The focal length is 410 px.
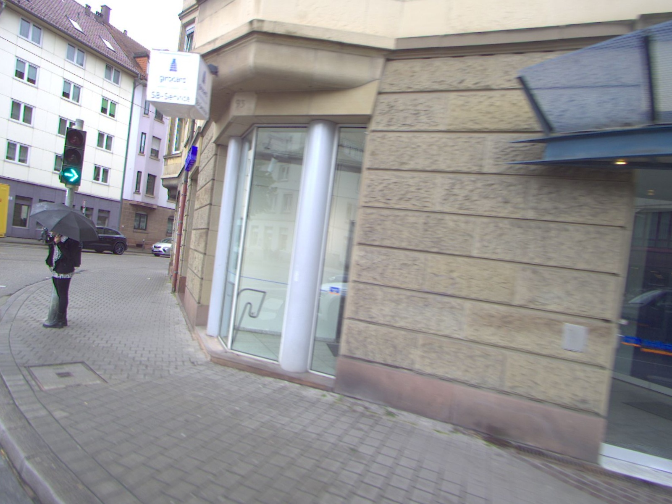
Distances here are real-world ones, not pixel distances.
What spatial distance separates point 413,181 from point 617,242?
1.81 m

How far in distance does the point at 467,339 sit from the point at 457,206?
1221 mm

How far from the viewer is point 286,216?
6.90 metres

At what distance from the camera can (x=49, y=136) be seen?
1117 inches

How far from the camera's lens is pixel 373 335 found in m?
4.30

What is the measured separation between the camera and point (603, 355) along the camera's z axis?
3.63 m

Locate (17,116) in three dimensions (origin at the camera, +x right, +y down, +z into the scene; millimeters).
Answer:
(-21206, -8673, 26615)

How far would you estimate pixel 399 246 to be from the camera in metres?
4.24

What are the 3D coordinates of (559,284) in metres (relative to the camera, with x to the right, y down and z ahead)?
(1.97, 0.28, 3.78)

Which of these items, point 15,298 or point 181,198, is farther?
point 181,198

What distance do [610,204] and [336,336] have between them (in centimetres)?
440

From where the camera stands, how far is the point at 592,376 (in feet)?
12.0

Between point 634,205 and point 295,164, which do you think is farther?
point 295,164

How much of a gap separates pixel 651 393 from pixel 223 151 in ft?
25.4

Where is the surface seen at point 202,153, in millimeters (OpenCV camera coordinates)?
(-2696, -1904, 8258)

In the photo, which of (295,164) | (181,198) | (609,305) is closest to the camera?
(609,305)

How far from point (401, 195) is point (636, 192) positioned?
1.96 m

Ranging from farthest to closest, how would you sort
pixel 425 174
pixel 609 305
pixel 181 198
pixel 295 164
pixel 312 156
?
pixel 181 198
pixel 295 164
pixel 312 156
pixel 425 174
pixel 609 305

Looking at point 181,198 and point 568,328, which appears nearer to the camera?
point 568,328

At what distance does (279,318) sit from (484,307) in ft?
12.4

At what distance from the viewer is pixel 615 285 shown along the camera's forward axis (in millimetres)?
3637

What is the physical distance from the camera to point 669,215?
23.6 feet

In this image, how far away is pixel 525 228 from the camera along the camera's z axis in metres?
3.87
